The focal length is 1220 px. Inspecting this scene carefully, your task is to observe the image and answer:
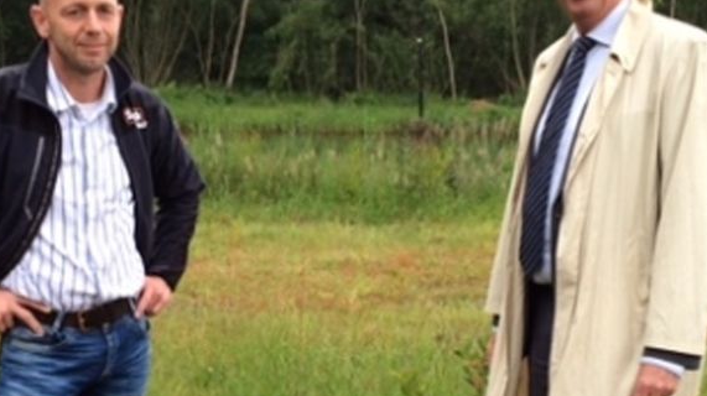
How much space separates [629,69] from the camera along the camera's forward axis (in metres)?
2.66

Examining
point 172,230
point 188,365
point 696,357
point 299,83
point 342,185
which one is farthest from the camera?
point 299,83

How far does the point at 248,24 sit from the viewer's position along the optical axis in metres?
49.2

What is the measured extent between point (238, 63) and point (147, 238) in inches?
1853

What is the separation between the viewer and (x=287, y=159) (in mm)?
13547

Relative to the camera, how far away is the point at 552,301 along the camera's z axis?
2832mm

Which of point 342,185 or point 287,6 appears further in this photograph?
point 287,6

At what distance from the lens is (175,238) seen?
125 inches

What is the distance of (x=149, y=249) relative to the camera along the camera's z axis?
3.10 metres

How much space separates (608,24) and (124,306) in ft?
4.27

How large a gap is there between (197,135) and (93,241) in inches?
505

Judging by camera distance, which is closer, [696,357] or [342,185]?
[696,357]

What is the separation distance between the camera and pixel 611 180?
8.77ft

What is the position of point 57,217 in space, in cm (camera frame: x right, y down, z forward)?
(-69, 4, 281)

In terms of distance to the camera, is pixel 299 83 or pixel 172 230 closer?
pixel 172 230

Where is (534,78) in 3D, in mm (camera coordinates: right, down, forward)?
(448, -296, 3073)

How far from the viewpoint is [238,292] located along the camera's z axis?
8.16 meters

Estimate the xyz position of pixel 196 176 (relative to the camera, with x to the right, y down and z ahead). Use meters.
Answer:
(-0.42, -0.06, 3.25)

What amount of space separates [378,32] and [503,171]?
33.5 meters

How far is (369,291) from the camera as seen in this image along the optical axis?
8373mm

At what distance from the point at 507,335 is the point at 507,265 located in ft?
0.60

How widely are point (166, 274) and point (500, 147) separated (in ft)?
42.2

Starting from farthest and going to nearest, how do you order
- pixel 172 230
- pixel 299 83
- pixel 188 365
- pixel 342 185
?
pixel 299 83
pixel 342 185
pixel 188 365
pixel 172 230
